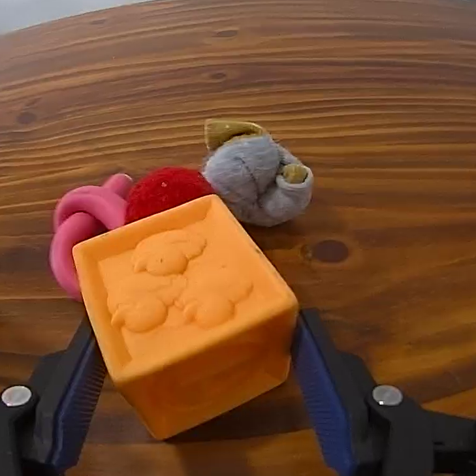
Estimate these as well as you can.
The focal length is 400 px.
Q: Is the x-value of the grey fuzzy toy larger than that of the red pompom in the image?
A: yes
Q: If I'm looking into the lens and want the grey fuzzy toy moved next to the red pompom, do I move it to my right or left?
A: right
